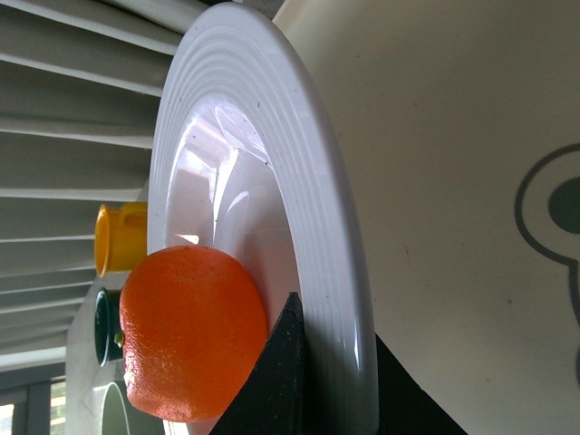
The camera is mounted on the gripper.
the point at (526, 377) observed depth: 4.3 inches
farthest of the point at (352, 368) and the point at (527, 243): the point at (527, 243)
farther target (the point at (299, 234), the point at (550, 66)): the point at (550, 66)
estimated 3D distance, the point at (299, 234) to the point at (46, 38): 12.2 inches
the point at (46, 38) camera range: 10.9 inches
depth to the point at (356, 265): 2.4 inches
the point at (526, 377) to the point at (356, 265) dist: 3.4 inches
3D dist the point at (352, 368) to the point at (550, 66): 4.2 inches
